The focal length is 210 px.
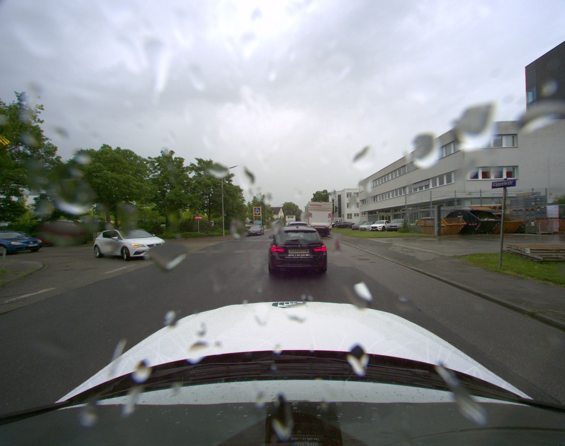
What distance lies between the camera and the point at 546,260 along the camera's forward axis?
21.5ft

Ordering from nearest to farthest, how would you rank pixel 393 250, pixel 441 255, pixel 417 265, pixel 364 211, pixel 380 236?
pixel 417 265, pixel 441 255, pixel 393 250, pixel 380 236, pixel 364 211

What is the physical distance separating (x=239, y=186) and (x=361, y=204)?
40.3 metres

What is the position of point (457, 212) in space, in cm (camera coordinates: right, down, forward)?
(1530, -85, 1891)

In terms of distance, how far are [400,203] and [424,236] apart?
20.4 metres

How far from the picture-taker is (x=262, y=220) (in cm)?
6666

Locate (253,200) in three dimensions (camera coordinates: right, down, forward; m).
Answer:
(-10.87, -7.03, 70.29)

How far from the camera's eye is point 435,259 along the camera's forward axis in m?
8.26

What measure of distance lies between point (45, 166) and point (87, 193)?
14743 mm

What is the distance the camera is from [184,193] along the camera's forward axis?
26.4 metres

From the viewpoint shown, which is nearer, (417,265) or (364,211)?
(417,265)

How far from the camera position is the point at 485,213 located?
18131mm

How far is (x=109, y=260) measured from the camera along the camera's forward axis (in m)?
10.0

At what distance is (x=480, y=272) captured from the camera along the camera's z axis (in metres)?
6.33

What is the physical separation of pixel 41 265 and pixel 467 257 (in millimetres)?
17564

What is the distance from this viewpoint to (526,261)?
6593 millimetres

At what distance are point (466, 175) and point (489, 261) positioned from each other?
23.5 meters

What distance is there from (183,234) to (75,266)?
569 inches

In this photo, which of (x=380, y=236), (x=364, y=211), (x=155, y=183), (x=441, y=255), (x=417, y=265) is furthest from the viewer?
(x=364, y=211)

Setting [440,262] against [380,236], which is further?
[380,236]

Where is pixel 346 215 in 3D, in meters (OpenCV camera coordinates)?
(21.04, -2.10, 73.98)

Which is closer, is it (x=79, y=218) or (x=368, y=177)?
(x=79, y=218)

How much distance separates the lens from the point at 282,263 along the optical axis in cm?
576
